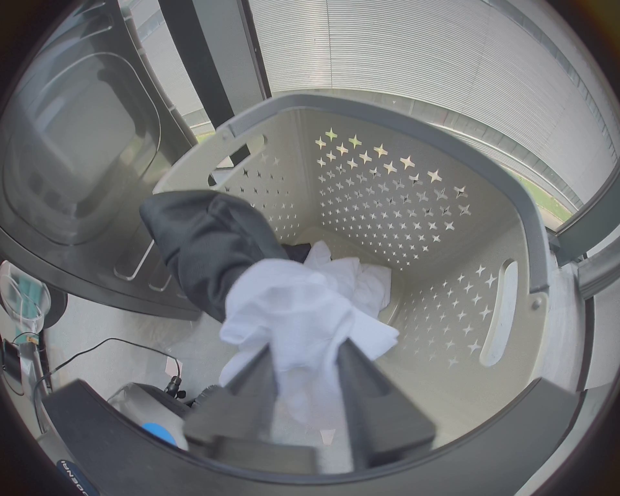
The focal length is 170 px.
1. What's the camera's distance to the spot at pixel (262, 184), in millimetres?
293 millimetres
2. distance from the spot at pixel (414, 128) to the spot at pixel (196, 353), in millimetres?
612 millimetres
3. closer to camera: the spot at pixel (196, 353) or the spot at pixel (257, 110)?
the spot at pixel (257, 110)
